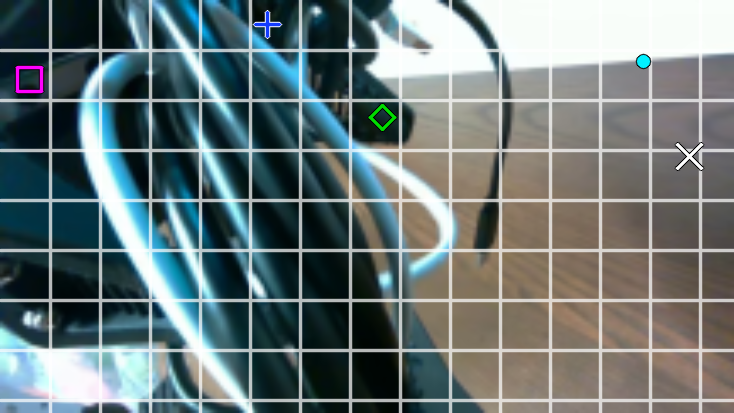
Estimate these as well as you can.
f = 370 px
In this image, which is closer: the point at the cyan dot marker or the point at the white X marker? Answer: the point at the white X marker
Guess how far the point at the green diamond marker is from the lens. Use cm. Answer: 15.1 cm
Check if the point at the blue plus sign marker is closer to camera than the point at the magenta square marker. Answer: no
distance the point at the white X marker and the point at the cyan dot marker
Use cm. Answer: 18.1 cm
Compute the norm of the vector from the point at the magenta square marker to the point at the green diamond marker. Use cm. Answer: 10.9 cm
